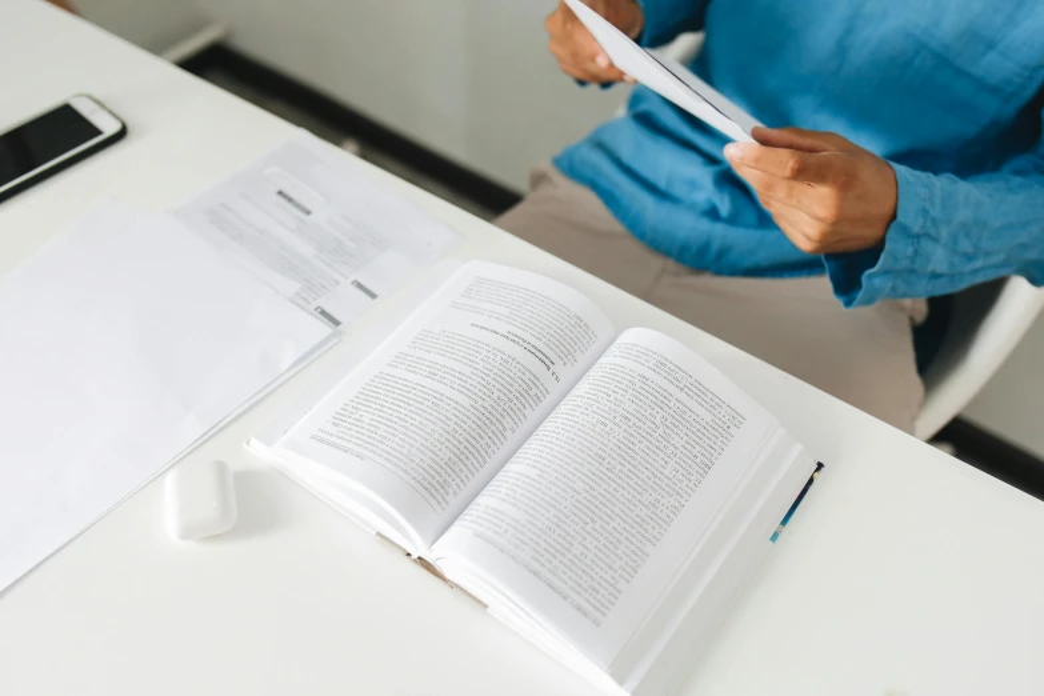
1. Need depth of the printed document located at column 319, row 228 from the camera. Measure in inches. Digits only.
32.1
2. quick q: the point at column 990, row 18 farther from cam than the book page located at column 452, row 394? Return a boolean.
true
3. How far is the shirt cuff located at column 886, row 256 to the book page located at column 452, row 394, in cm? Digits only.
31.6
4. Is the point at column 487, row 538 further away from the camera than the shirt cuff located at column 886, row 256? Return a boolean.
false
